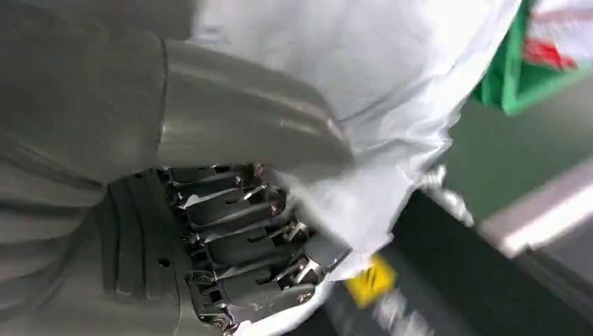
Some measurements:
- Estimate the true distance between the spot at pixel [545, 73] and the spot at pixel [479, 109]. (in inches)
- Approximately 4.8 in.
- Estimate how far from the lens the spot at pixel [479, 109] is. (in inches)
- Approximately 17.5 in.
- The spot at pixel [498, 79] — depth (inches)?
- Approximately 11.9 in.
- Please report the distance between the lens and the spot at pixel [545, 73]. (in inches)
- Approximately 12.7 in.
